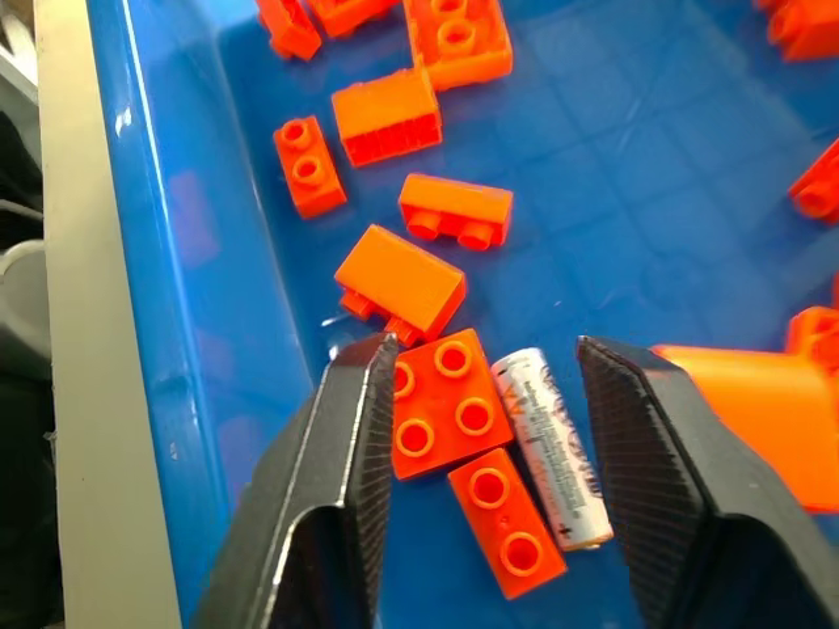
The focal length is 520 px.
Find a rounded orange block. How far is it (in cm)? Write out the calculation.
Position in the image: (522, 556)
Edge pixels: (478, 537), (535, 508)
Size in pixels = sqrt((535 - 478)^2 + (537 - 508)^2) = 64 px
Physical size ≈ 1.5 cm
Distance from the camera = focal length * physical size / size in pixels = 520 * 1.5 / 64 = 12.2 cm
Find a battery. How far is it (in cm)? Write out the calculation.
Position in the image: (546, 433)
Edge pixels: (516, 353), (590, 546)
Size in pixels = sqrt((590 - 516)^2 + (546 - 353)^2) = 207 px
Physical size ≈ 4.6 cm
Distance from the camera = focal length * physical size / size in pixels = 520 * 4.6 / 207 = 11.6 cm
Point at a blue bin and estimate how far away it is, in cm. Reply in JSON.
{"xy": [650, 131], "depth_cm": 16.6}
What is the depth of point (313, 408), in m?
0.075
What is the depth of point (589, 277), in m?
0.153
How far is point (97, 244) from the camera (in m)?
0.183
